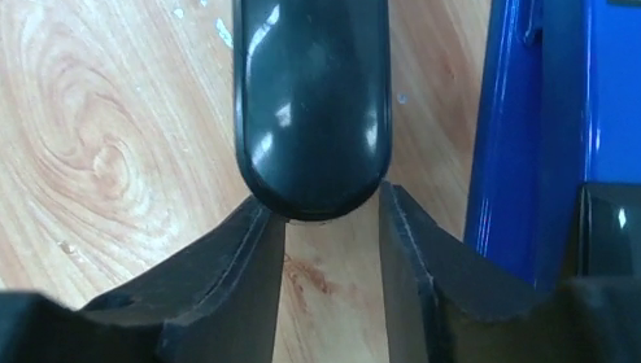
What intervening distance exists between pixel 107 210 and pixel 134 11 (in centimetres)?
5.7

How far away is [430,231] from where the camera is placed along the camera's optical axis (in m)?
0.11

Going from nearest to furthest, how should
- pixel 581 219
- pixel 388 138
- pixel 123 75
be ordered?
pixel 388 138 → pixel 581 219 → pixel 123 75

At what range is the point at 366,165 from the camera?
0.307ft

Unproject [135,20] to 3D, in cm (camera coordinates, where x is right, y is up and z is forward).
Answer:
(-5.1, 4.5, 15.1)

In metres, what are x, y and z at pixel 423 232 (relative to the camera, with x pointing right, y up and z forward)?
(0.020, -0.010, 0.107)

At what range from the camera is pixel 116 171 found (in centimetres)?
15.9

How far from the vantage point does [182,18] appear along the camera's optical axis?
152 mm

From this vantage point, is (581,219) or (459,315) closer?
(459,315)

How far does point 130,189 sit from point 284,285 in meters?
0.05

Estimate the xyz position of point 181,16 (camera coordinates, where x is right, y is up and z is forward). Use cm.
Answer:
(-3.9, 4.6, 15.2)

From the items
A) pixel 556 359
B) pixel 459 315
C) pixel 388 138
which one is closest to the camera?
pixel 556 359

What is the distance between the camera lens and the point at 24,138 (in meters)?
0.16

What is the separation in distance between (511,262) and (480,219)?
0.01m

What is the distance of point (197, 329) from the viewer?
0.210ft

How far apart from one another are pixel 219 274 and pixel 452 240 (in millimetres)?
43

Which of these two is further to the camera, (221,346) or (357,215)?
(357,215)

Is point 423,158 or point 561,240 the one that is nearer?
point 561,240

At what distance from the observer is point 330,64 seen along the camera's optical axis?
3.60 inches

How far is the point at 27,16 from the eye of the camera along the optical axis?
0.489 feet

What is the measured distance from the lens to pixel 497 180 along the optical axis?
158 millimetres

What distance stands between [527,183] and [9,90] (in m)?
0.14

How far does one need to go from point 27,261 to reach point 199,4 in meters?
0.09
